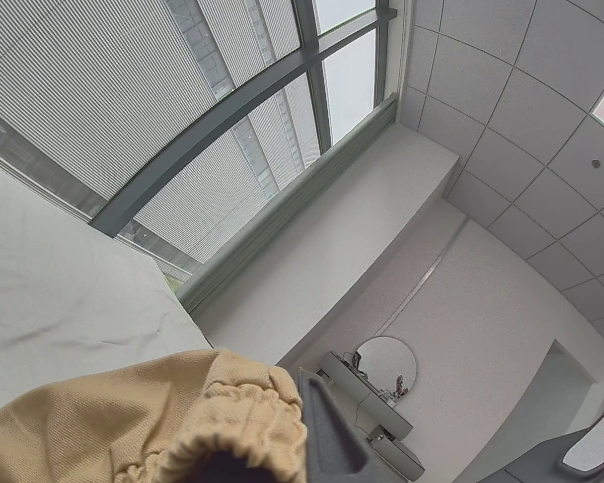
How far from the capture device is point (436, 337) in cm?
242.7

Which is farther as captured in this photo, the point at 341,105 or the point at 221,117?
the point at 341,105

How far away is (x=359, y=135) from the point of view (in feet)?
7.39

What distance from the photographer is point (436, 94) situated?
197.2 cm

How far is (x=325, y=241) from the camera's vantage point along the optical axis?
2193 mm

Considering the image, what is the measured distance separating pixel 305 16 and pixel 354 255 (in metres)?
1.76

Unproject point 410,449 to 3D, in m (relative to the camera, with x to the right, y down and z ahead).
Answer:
(1.118, 2.080, 2.046)

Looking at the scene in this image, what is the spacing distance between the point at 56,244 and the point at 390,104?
275.9cm

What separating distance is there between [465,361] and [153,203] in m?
3.09

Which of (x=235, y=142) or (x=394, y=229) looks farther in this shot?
(x=394, y=229)

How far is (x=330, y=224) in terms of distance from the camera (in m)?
2.24

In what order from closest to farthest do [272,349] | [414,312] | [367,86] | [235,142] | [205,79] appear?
[205,79] → [235,142] → [272,349] → [367,86] → [414,312]

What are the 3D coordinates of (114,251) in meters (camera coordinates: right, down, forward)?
(-0.892, 0.048, 1.048)

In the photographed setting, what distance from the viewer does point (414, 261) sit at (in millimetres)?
2741

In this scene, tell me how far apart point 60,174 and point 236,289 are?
1.55 m

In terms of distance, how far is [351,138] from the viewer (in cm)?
220.1

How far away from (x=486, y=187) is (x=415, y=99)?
115.4cm

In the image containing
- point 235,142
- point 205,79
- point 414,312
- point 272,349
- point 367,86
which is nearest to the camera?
point 205,79

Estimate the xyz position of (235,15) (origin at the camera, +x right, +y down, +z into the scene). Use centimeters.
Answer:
(-32.3, -115.6, 101.9)

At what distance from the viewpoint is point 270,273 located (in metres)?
2.15

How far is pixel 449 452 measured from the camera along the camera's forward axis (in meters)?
1.95

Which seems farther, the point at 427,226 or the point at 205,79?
the point at 427,226

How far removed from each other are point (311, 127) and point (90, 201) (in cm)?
165.1
